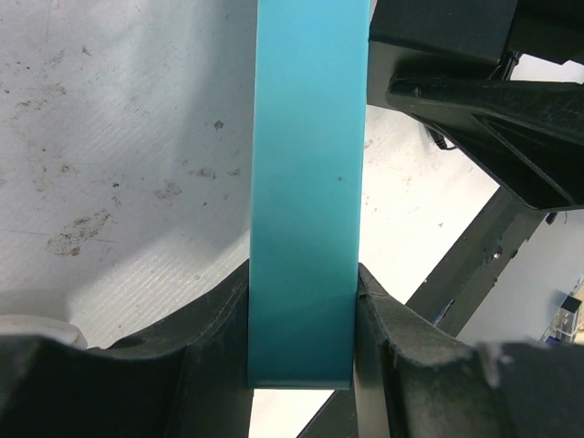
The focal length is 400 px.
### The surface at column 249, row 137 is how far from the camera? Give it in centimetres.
17.4

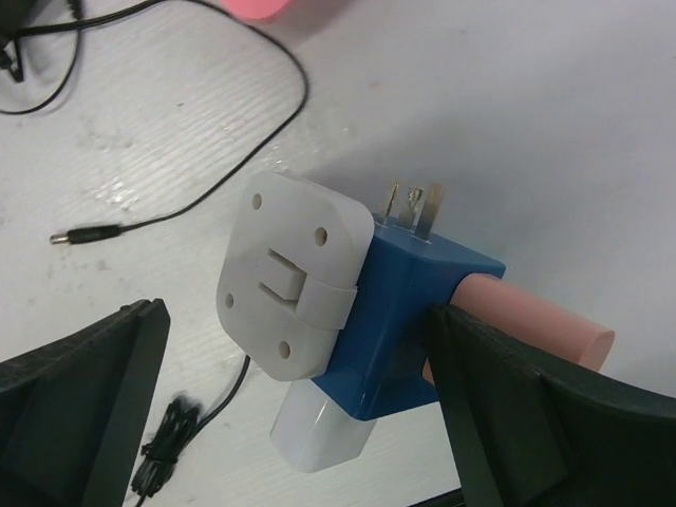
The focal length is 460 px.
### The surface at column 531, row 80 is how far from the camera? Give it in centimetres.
22.5

